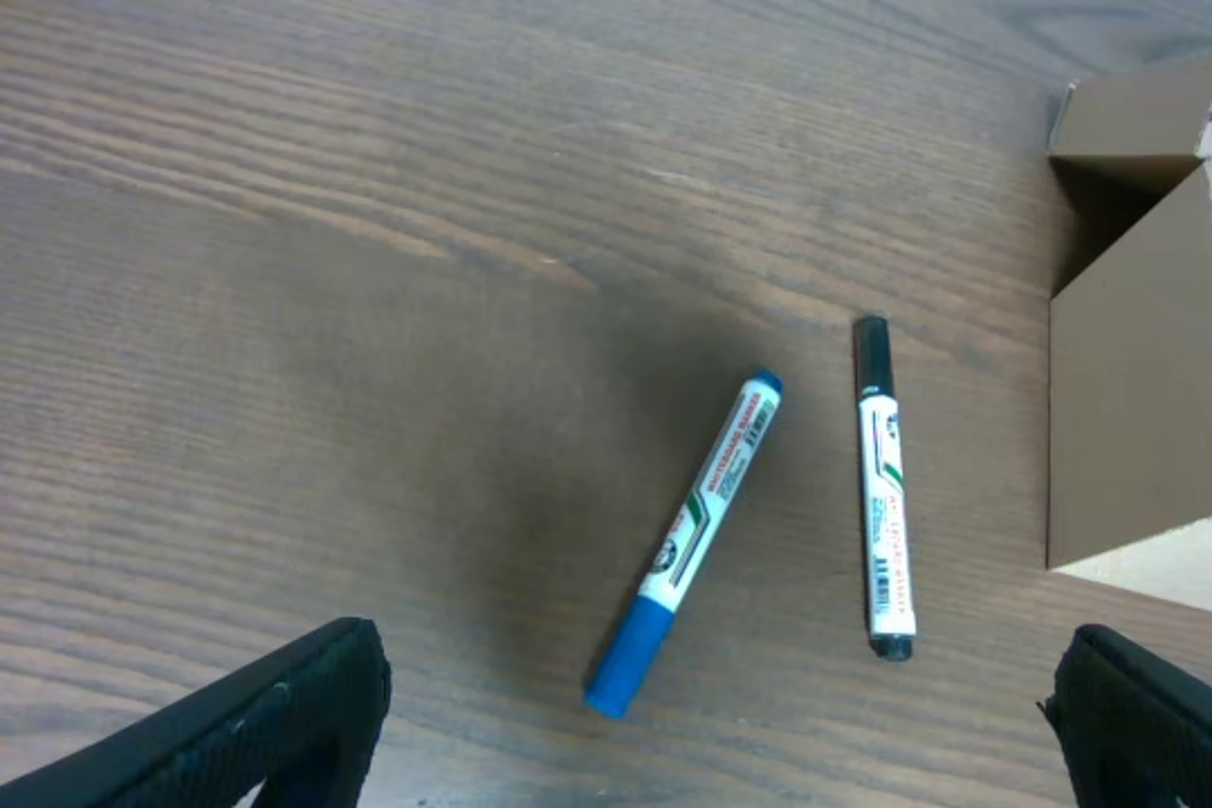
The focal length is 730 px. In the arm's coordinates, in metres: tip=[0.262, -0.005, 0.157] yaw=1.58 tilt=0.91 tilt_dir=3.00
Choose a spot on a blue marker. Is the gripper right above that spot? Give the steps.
Blue marker: at (629, 658)
Where the gripper would land: (620, 711)
Gap right in the picture ≈ 0.002 m
Gap up in the picture ≈ 0.017 m
Picture right, in the arm's axes = (cos(yaw), sin(yaw)) = (cos(1.58), sin(1.58)) = (-0.009, 1.000)
Picture up, in the arm's axes = (-sin(yaw), cos(yaw)) = (-1.000, -0.009)
Move = gap right × picture right + gap up × picture up = 0.002 × (-0.009, 1.000) + 0.017 × (-1.000, -0.009) = (-0.017, 0.002) m
Target = tip + move = (0.262, -0.005) + (-0.017, 0.002) = (0.245, -0.003) m
Length of the move = √((-0.017)² + 0.002²) = 0.017 m
Lined up (within 0.02 m)? 0.017 < 0.02, so yes
